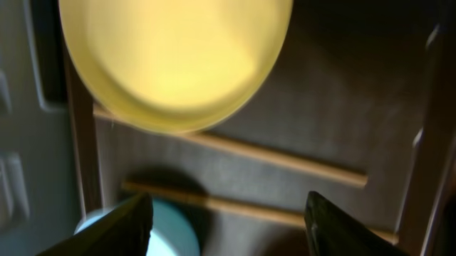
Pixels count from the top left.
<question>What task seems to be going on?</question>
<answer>Possibly picking up one of the items</answer>
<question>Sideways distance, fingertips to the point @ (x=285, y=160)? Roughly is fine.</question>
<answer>Right 0.05 m</answer>
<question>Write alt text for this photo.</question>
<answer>A blurry close view of a round yellow item and two thin wooden-looking sticks on a dark surface, with dark gripper tips at the bottom edge.</answer>
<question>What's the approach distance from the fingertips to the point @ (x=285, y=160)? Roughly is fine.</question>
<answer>0.09 m</answer>
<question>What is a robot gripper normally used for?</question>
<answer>It is used for grasping and moving objects.</answer>
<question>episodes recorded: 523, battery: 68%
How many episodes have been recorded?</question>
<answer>523 episodes</answer>
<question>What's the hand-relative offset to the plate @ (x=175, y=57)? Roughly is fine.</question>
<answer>Left 0.04 m / up 0.04 m / forward 0.13 m</answer>
